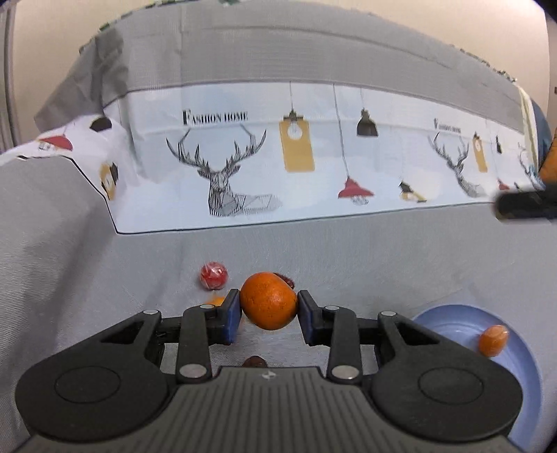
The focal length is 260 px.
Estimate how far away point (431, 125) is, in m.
0.542
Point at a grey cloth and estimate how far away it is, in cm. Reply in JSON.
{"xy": [383, 265], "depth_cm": 32.4}
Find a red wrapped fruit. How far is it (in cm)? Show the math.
Location: (213, 275)
Opposite edges: (199, 276), (228, 276)
Size in pixels = 228 - 199 = 29 px
Actual size ≈ 3.2 cm
Depth = focal length * actual size / size in pixels = 260 * 3.2 / 29 = 28.7 cm
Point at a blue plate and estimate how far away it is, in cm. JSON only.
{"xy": [442, 319], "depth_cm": 22.3}
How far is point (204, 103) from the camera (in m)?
0.437
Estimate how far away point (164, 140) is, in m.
0.434
